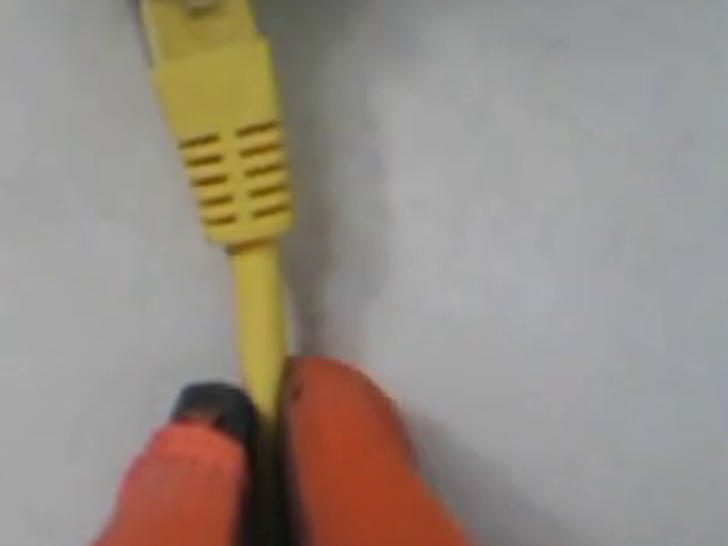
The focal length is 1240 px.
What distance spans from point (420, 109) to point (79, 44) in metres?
0.036

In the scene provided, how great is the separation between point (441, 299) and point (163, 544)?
52 mm

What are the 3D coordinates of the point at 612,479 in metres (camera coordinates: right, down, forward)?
(0.026, 0.021, 0.136)

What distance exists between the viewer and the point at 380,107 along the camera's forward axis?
129 millimetres

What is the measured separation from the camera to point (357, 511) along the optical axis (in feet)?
0.301

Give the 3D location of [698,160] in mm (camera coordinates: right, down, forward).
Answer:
(34, -12, 132)

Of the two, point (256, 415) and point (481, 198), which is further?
point (481, 198)

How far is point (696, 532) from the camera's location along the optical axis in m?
0.137

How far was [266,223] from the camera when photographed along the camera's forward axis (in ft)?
0.367

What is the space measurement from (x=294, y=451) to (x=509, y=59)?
0.165 ft

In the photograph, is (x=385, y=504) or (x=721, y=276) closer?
(x=385, y=504)

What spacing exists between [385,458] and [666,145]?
0.051m

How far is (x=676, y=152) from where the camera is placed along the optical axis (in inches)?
5.19

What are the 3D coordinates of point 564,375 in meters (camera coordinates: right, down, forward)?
(0.021, 0.010, 0.134)

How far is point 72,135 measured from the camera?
0.127 m

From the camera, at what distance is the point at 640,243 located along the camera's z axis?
13.3 centimetres

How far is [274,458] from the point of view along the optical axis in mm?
109

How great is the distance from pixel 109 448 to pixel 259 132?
1.63 inches

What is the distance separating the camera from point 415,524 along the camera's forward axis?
0.091m

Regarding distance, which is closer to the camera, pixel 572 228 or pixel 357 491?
pixel 357 491

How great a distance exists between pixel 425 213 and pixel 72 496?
4.8 cm
